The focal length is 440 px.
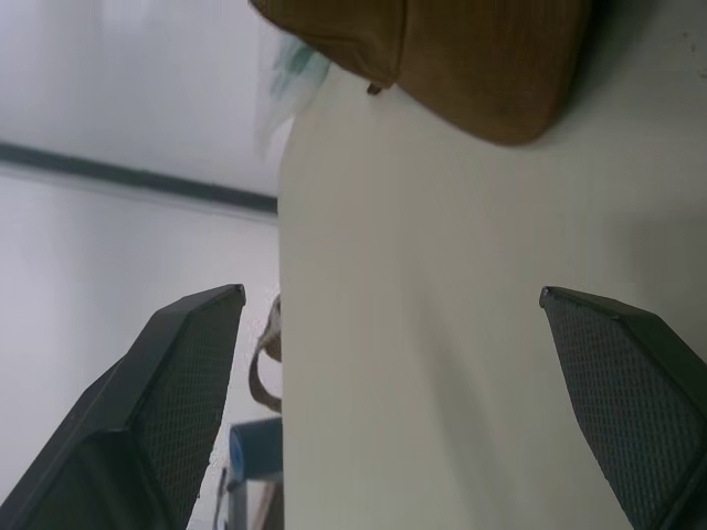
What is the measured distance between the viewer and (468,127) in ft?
0.573

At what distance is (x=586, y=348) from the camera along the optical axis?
85mm

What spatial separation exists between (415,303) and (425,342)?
2.3 centimetres

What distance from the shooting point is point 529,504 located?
0.111 meters

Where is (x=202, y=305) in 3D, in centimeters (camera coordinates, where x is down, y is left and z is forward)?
(0.7, 2.7, 7.9)

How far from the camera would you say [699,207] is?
9.5 cm

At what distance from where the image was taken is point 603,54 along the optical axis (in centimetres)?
12.6

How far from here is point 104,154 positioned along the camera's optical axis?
36.17 inches

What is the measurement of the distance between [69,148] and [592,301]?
105.9 cm

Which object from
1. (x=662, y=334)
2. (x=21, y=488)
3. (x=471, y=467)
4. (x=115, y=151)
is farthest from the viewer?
(x=115, y=151)

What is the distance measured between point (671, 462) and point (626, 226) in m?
0.067

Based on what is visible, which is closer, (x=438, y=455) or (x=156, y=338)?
(x=156, y=338)

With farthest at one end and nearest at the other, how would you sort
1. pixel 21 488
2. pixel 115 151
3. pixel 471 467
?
pixel 115 151, pixel 471 467, pixel 21 488

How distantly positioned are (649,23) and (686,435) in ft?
0.358

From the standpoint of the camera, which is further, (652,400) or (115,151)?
(115,151)

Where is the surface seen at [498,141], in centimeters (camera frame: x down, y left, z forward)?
(-4.8, -5.6, 16.6)

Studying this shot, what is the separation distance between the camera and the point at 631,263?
0.356ft

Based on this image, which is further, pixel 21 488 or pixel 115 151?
pixel 115 151

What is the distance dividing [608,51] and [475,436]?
131 mm

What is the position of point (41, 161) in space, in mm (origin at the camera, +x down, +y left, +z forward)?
(-219, 645, 902)

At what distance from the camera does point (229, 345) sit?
3.60 inches

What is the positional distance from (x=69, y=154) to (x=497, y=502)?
1045 mm

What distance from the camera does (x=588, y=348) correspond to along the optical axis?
8.4cm
